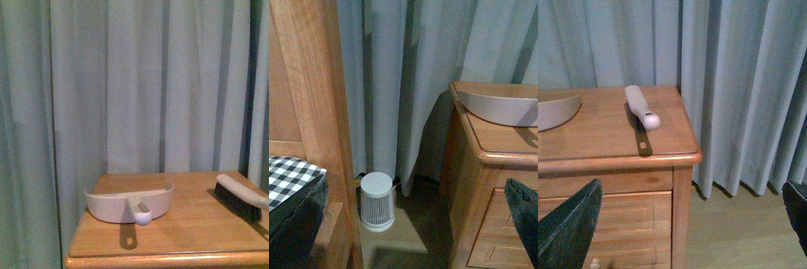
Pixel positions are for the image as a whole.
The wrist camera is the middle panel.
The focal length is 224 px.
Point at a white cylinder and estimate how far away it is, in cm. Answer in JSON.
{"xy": [377, 202], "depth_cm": 76.3}
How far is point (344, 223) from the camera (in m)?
0.40
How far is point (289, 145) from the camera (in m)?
0.36
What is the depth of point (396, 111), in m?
0.80
